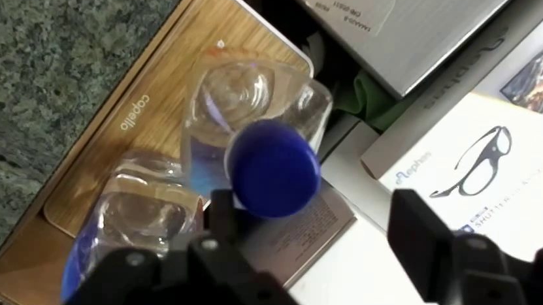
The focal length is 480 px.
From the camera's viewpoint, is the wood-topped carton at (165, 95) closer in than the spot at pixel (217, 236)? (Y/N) N
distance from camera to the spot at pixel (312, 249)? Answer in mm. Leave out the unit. 319
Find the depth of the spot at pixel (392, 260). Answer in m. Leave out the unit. 0.322
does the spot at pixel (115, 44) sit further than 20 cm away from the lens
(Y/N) Y
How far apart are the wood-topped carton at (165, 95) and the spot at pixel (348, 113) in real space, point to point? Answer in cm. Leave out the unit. 14.1
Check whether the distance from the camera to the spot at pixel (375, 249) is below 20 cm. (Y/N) N
